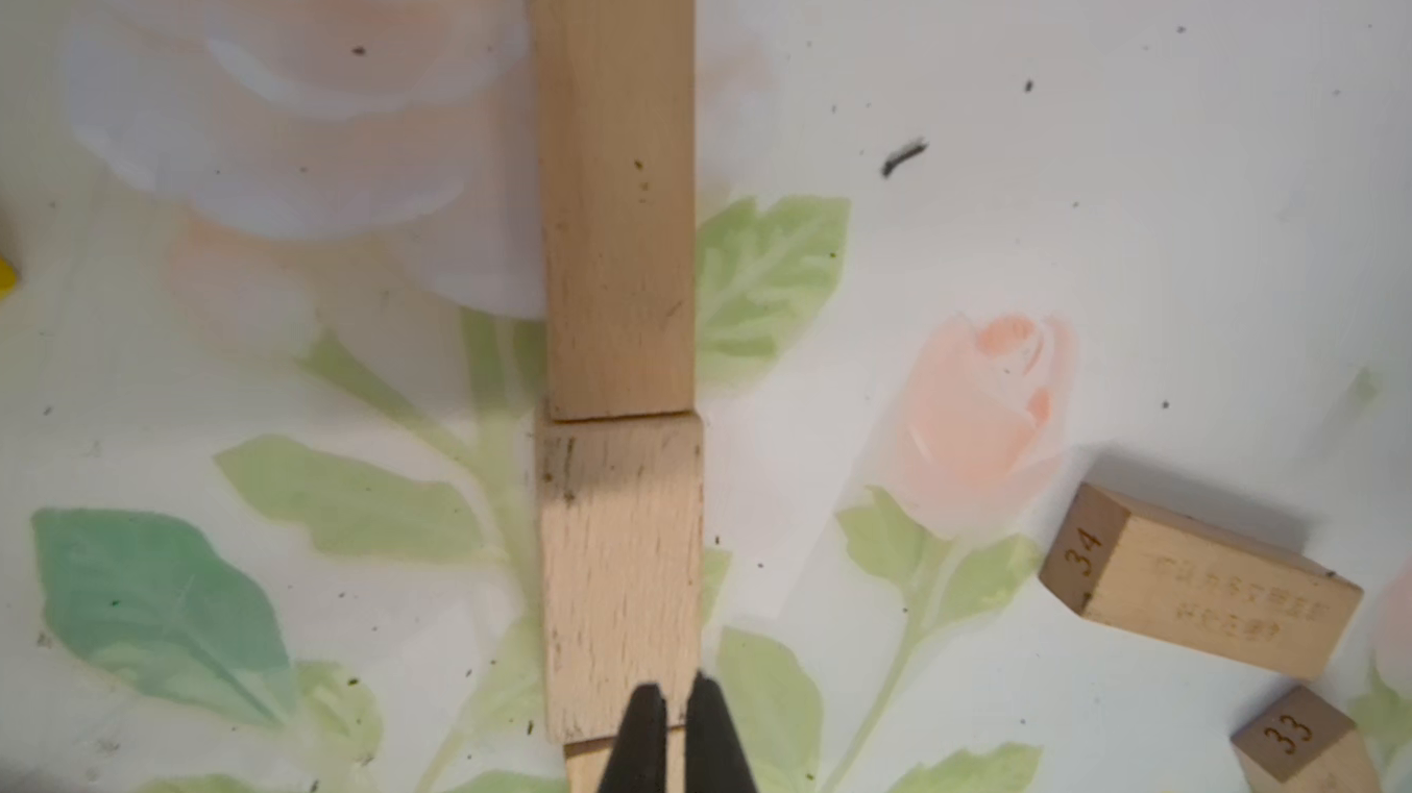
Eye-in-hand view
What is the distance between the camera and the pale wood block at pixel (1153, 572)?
15.3 cm

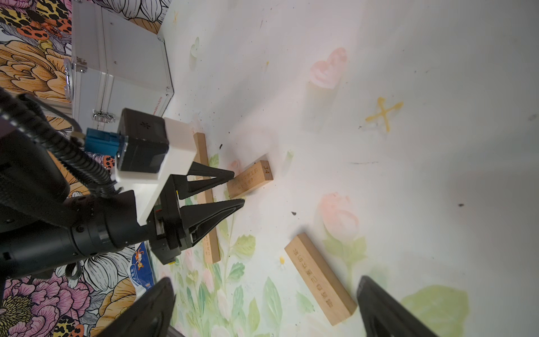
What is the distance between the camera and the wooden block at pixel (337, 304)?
16.6 cm

